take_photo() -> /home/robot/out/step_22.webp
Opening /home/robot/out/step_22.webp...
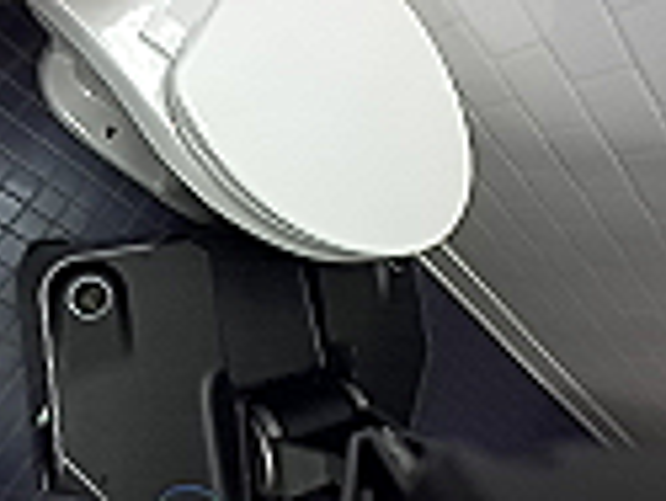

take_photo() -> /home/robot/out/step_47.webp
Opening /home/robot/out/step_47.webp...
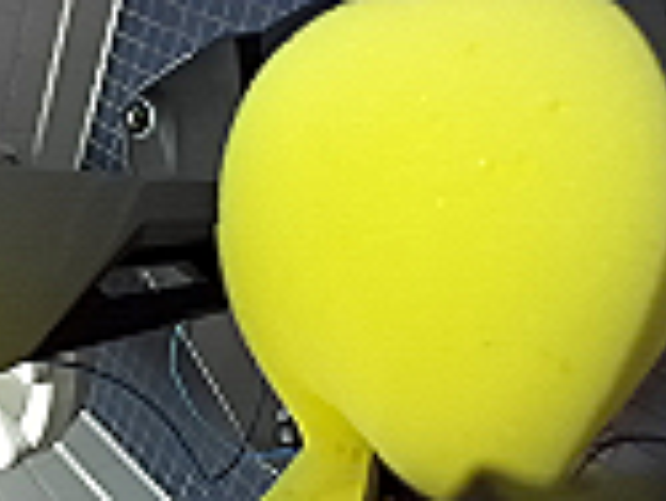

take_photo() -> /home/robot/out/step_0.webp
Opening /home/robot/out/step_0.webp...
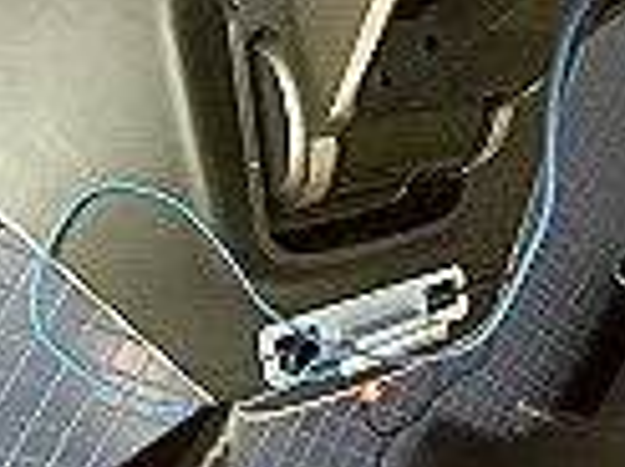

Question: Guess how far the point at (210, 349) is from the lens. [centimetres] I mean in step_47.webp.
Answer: 56.4 cm or so.

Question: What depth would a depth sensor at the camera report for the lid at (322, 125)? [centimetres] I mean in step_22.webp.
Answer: The camera is 57.4 cm from the lid at (322, 125).

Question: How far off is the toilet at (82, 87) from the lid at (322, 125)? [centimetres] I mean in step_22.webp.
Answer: Around 51.4 cm, point to point.

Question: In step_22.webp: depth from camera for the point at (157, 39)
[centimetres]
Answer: The depth is 48.8 cm.

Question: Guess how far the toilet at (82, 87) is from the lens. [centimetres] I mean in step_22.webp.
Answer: 81.7 cm, roughly.

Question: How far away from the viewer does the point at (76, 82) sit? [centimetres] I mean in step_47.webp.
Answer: It's about 105.3 cm away.

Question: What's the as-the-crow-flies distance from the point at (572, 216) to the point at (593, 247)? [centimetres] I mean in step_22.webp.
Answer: roughly 10.0 cm

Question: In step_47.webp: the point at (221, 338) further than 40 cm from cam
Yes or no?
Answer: yes

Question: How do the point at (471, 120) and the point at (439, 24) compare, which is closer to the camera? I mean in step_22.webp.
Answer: The nearer one is the point at (439, 24).

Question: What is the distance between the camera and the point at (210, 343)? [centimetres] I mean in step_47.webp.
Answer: I'd say 56.4 cm.

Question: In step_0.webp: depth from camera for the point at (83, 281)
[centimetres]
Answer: It's about 29.8 cm away.

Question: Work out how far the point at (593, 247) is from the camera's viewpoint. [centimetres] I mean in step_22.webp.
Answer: It's roughly 98.2 cm from the lens.

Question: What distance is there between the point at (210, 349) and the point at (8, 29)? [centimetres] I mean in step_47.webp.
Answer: Around 85.1 cm, point to point.

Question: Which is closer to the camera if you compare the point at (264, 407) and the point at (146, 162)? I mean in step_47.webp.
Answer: The point at (264, 407), it seems.

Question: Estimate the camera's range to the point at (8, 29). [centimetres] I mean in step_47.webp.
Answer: 94.5 cm from the camera.

